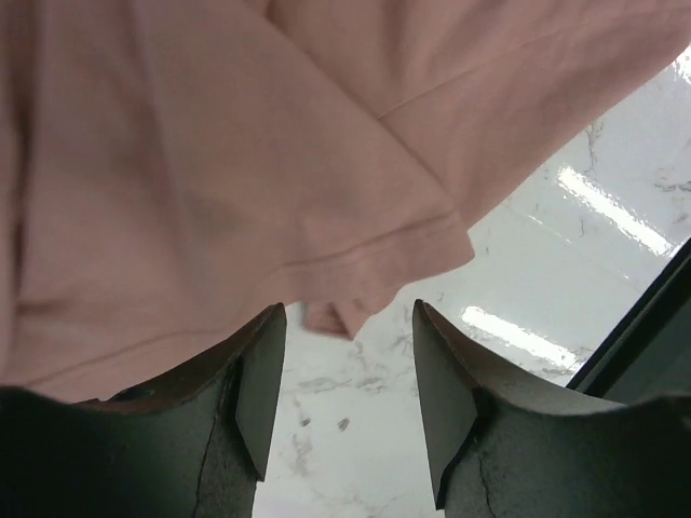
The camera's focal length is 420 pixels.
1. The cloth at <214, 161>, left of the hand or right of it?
Left.
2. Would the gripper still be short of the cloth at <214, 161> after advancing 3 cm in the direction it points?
Yes.
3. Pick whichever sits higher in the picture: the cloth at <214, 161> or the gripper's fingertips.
The cloth at <214, 161>.
